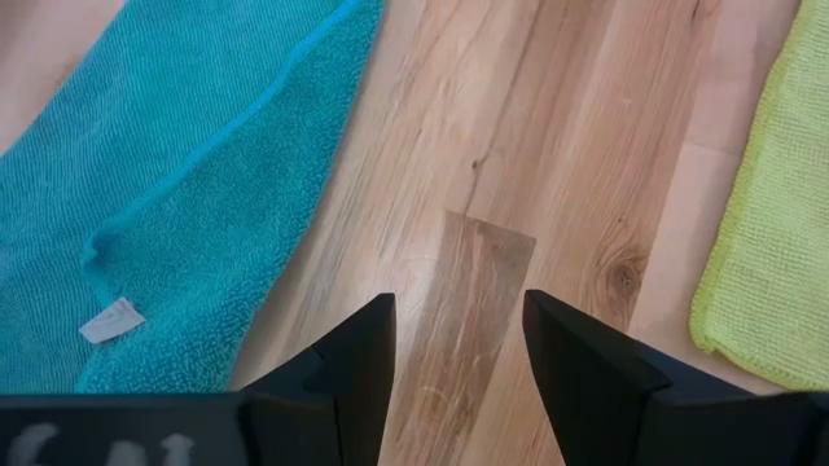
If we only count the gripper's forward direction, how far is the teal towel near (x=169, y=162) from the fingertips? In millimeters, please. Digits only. 108
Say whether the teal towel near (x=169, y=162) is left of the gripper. yep
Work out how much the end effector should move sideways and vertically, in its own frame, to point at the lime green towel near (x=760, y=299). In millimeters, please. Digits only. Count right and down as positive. 119, 20
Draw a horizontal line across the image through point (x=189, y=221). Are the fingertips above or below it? below
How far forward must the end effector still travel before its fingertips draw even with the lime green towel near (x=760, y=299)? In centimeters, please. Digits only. 4.3
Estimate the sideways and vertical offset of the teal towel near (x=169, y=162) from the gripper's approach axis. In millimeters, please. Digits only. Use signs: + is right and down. -133, -20
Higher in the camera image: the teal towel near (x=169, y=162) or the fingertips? the teal towel near (x=169, y=162)
